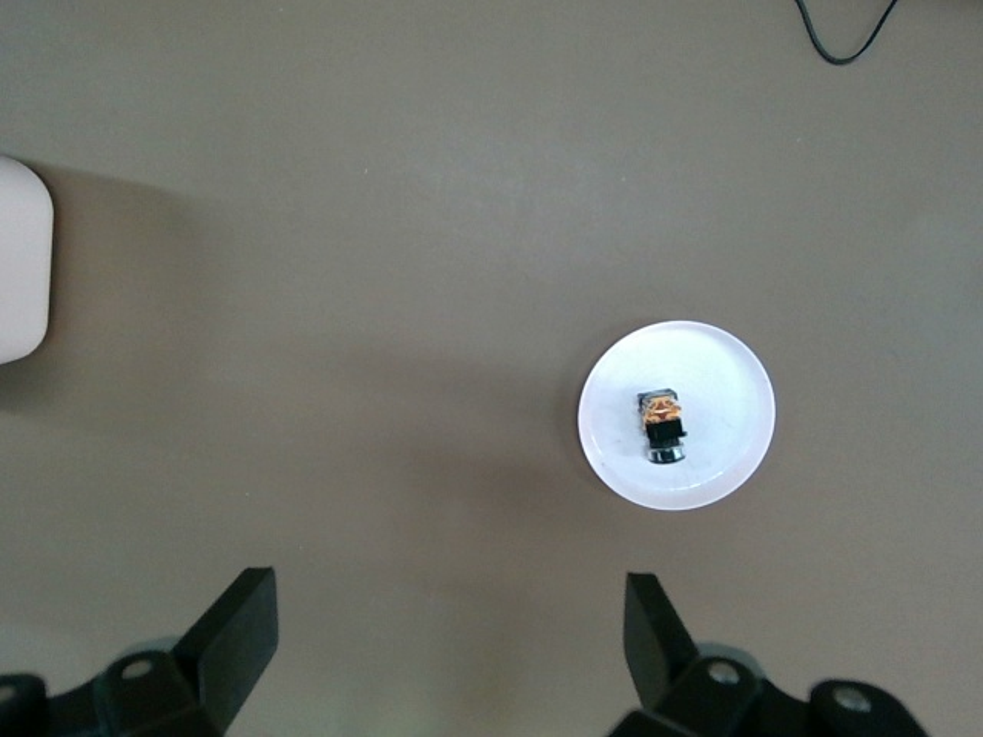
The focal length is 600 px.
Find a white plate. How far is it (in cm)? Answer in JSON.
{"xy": [695, 360], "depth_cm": 56.8}
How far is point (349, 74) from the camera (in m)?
0.550
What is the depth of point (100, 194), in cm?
58.1
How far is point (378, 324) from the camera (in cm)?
58.7
